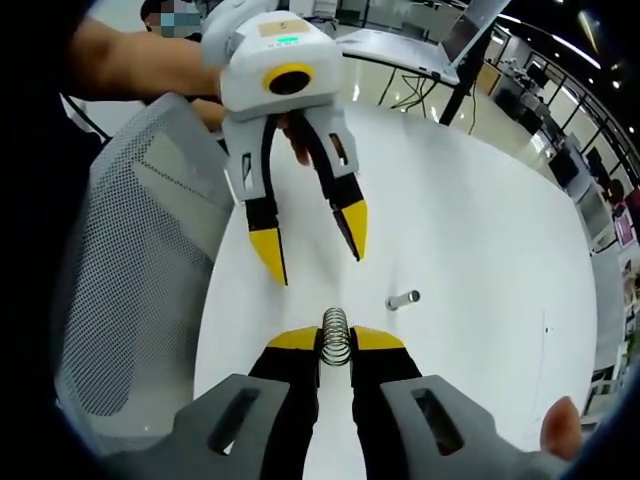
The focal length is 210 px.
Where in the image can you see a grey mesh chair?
[130,250]

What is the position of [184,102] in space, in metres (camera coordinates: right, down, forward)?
(-0.164, -0.153, 0.164)

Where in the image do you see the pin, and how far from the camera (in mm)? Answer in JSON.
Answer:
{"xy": [402, 299], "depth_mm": 189}

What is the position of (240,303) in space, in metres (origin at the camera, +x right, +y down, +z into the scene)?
(-0.097, 0.074, 0.212)

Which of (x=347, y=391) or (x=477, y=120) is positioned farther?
(x=477, y=120)

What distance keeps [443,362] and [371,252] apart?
16.9 cm

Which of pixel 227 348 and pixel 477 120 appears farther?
pixel 477 120

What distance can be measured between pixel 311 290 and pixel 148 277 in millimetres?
196

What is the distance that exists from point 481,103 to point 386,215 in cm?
419.4

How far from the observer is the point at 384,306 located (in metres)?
0.224

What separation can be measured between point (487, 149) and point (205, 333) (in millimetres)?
679

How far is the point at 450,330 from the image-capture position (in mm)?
215

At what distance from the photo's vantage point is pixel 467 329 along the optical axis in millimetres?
216

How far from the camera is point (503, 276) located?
0.253 m

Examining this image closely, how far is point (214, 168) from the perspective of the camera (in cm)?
24.8

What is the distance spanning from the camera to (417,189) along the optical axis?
1.000 ft

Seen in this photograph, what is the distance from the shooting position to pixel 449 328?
0.216 m

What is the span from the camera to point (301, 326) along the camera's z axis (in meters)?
0.208
